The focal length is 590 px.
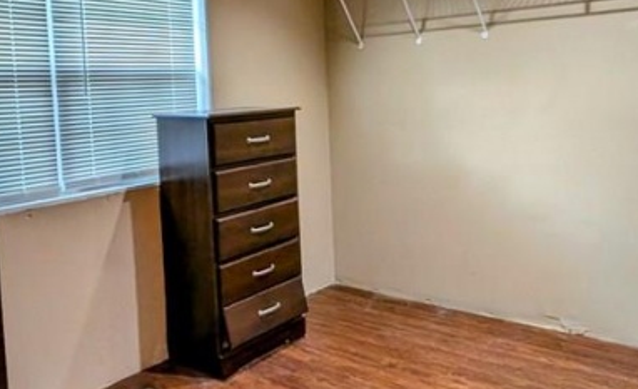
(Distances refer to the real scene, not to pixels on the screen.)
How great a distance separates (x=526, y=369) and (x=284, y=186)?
1414 millimetres

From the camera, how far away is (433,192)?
356cm

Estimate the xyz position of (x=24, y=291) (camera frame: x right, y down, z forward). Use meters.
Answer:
(-1.19, 0.38, 2.43)

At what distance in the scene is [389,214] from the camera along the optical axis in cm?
377

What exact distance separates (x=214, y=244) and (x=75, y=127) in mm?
804

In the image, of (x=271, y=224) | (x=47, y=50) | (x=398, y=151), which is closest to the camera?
(x=47, y=50)

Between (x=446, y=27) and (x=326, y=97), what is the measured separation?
0.95 m

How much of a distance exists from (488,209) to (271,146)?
1304 millimetres

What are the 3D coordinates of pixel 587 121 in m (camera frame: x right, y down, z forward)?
(1.33, -0.38, 2.95)

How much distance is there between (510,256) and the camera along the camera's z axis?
332cm

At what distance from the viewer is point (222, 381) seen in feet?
9.17

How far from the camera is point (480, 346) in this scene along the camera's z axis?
310 cm

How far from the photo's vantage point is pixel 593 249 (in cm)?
304

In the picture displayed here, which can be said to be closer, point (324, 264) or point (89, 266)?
point (89, 266)

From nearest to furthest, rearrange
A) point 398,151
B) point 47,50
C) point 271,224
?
point 47,50 < point 271,224 < point 398,151

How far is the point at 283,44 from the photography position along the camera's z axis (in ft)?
11.6

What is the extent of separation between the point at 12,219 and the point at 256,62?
158 centimetres

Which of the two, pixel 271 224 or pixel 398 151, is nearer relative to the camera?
pixel 271 224

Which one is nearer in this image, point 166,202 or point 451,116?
point 166,202

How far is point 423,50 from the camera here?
3.45 meters

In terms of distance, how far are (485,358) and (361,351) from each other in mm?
595

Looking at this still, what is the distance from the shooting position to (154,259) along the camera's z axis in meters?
2.92

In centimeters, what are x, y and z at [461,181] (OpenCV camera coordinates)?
(82, -9, 344)
